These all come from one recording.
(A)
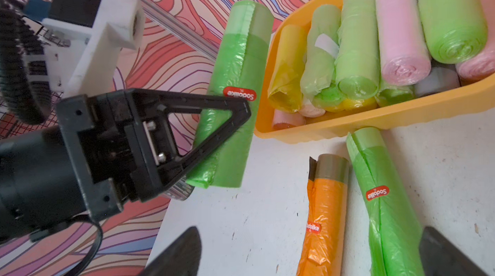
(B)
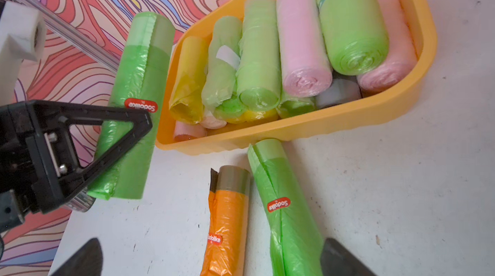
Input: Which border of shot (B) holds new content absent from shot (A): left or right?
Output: right
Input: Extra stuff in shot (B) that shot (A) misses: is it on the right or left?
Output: right
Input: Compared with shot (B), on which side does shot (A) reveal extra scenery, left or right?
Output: left
